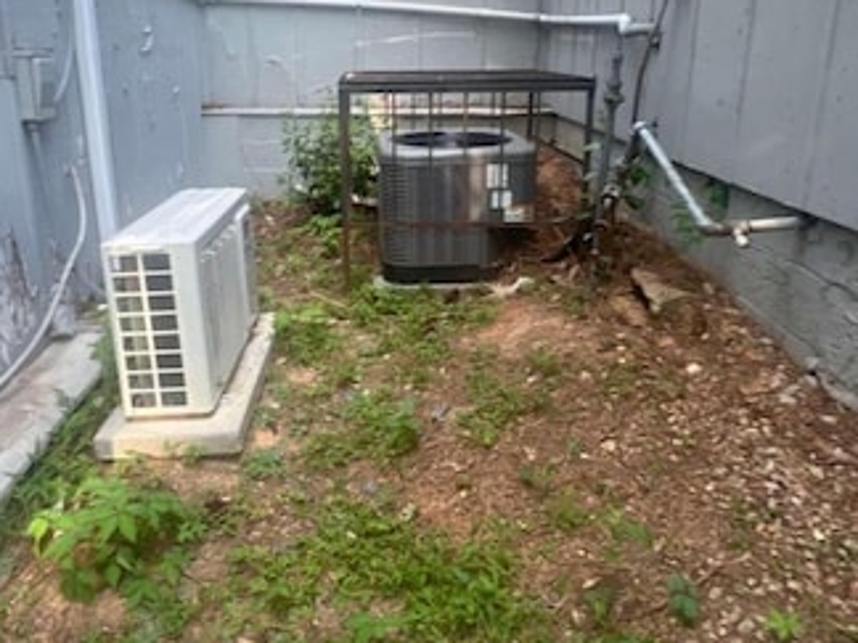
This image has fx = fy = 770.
By my estimate, the concrete pad under mini split seen at (x=202, y=427) is 2.22 meters from the camera.
By my estimate, the point at (x=639, y=604) is 1.68 meters from the camera.
By my estimate, the point at (x=9, y=519) is 1.97 meters from the camera.
By my estimate, the point at (x=70, y=623) is 1.74 meters from the camera.
By my estimate, the point at (x=136, y=636) is 1.70 meters from the camera.
The direct distance between the concrete pad under mini split seen at (x=202, y=427) and the point at (x=9, y=519) works out to 0.53 meters.
